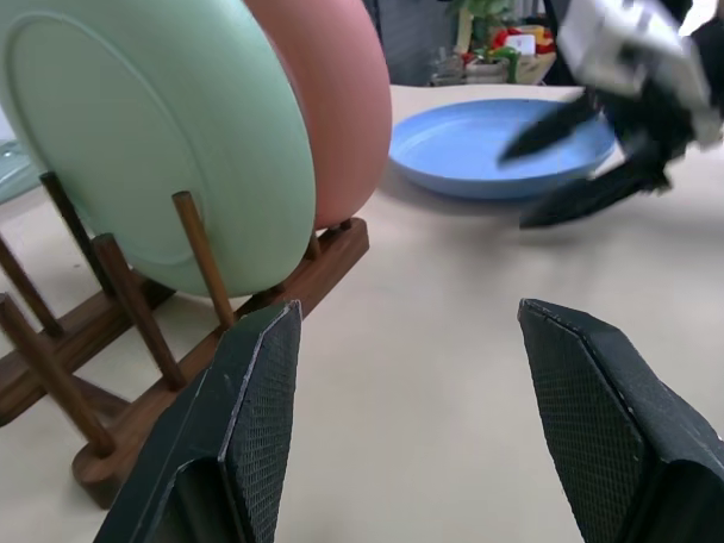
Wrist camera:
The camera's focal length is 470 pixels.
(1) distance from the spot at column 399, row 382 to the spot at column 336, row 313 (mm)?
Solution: Roughly 71 millimetres in a straight line.
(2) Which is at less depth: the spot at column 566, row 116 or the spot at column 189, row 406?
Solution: Should be the spot at column 189, row 406.
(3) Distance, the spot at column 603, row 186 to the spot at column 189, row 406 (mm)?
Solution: The distance is about 291 millimetres.
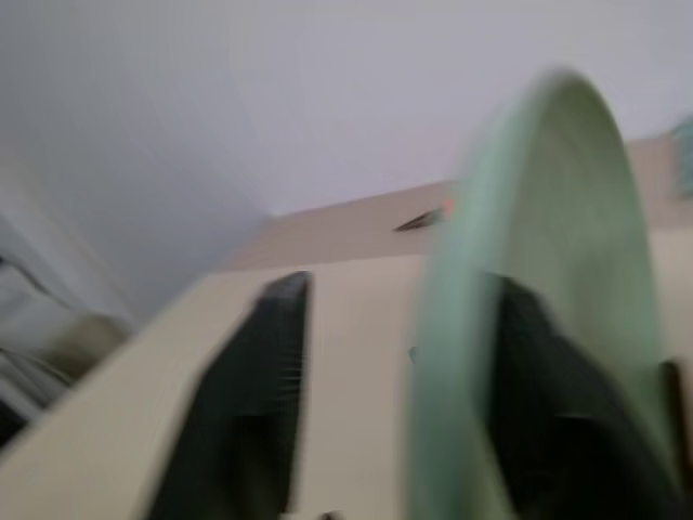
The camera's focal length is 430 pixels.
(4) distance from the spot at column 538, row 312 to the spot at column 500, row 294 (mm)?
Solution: Roughly 7 millimetres in a straight line.
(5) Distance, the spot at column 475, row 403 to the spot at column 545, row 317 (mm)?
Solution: The distance is about 19 millimetres.
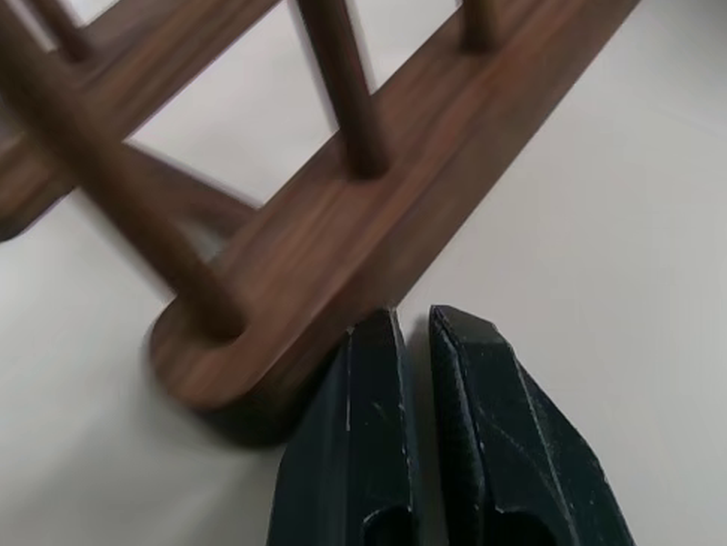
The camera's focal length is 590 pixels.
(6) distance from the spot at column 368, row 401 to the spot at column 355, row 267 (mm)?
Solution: Roughly 27 millimetres in a straight line.
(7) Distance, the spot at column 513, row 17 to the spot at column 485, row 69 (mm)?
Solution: The distance is about 17 millimetres.
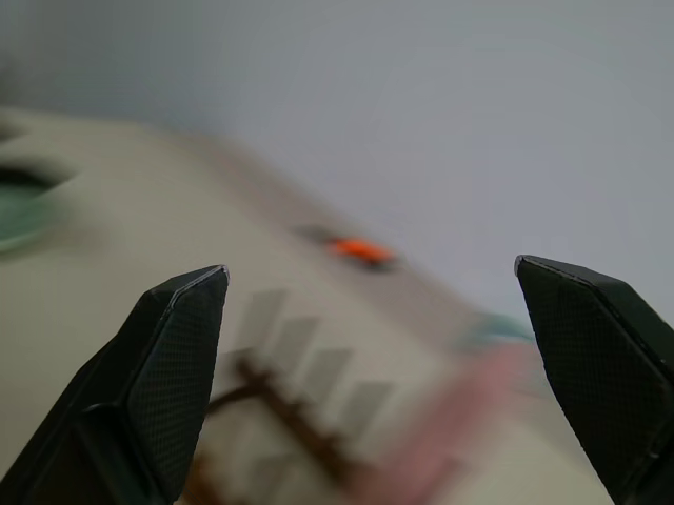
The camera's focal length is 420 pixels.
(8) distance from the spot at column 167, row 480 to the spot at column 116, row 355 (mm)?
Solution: Roughly 23 millimetres in a straight line.
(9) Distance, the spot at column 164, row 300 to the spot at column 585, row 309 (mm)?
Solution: The distance is about 75 millimetres.
